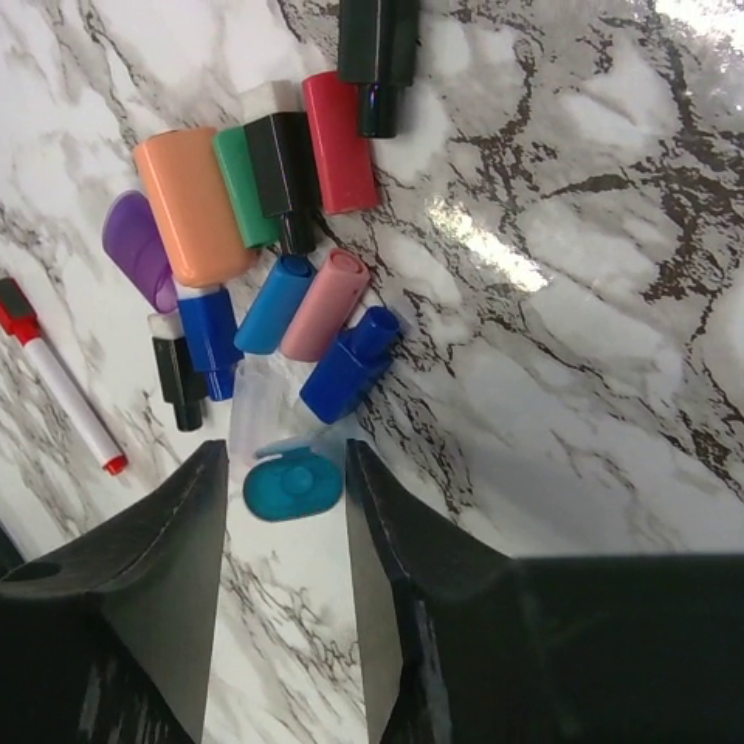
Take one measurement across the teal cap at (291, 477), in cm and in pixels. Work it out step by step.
Real span ≈ 1.7 cm
Opposite edges: (286, 450), (299, 519)
Apparent span = √((299 - 286)² + (519 - 450)²) = 70 px
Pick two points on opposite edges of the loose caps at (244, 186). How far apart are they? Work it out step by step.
Real span ≈ 3.1 cm
Opposite edges: (225, 129), (264, 246)
Apparent span = √((264 - 225)² + (246 - 129)²) = 123 px
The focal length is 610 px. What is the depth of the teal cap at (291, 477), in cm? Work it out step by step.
Depth = focal length · real span / apparent span = 610 · 1.7 / 70 = 14.8 cm
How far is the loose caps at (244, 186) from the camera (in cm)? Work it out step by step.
Depth = focal length · real span / apparent span = 610 · 3.1 / 123 = 15.4 cm
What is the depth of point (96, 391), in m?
0.26
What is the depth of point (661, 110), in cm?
10.2
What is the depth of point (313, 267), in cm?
16.1
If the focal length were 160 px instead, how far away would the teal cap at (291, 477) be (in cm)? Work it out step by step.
Depth = focal length · real span / apparent span = 160 · 1.7 / 70 = 3.9 cm
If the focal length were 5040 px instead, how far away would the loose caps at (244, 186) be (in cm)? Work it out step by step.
Depth = focal length · real span / apparent span = 5040 · 3.1 / 123 = 127.0 cm
